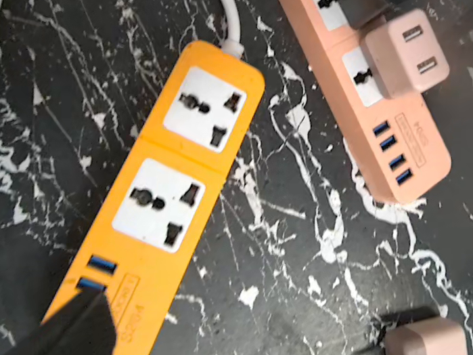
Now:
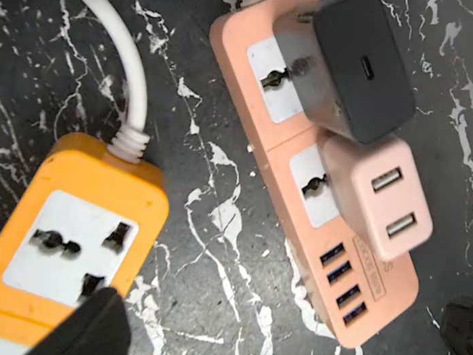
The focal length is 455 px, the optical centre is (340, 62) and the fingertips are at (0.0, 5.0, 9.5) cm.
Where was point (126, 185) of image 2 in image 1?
[236, 66]
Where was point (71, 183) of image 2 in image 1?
[202, 61]
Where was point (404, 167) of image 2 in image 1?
[423, 26]
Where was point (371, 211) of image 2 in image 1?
[405, 55]
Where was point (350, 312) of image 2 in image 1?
[400, 174]
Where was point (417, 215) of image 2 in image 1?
[437, 59]
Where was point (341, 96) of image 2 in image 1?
out of view
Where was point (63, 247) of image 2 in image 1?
[199, 106]
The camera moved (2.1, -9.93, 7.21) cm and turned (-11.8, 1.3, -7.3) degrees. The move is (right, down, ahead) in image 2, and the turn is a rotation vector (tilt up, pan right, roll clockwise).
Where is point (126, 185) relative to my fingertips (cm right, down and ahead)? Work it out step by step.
Same point in image 1: (236, 66)
Lens distortion: small
With the camera's turn undone = (236, 66) rotated by (11.8, -1.3, 7.3) degrees = (229, -43)
Shift in y = -43 − 185 = -228 px
Pixels from centre = -43 − 62 = -105 px
Depth = (focal length × move down − pixels from centre × move ahead) ÷ shift = (455 × (-9.93) − (-105) × 7.21) ÷ (-228) = (-4518.15 − (-757.05)) ÷ (-228) = -3761.1 ÷ (-228) = 16.5 cm
Right of the camera ≈ -7.8 cm
Down from the camera ≈ 4.2 cm
From the fingertips = (right, down, depth) − fingertips = (-7.8, 4.2, 16.5) − (0.0, 5.0, 9.5) = (-7.8, -0.8, 7.0) cm
Is that point where the fingertips would close? no
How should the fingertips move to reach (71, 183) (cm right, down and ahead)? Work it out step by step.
Same point in image 1: (202, 61)
Lens distortion: small
With the camera's turn undone = (202, 61) rotated by (11.8, -1.3, 7.3) degrees = (194, -53)
Shift in y = -53 − 183 = -236 px
Pixels from centre = -53 − 62 = -115 px
Depth = (focal length × move down − pixels from centre × move ahead) ÷ shift = (455 × (-9.93) − (-115) × 7.21) ÷ (-236) = (-4518.15 − (-829.15)) ÷ (-236) = -3689 ÷ (-236) = 15.6 cm
Right of the camera ≈ -9.2 cm
Down from the camera ≈ 3.9 cm
From the fingertips = (right, down, depth) − fingertips = (-9.2, 3.9, 15.6) − (0.0, 5.0, 9.5) = (-9.2, -1.1, 6.1) cm
Is that point where the fingertips would close? no
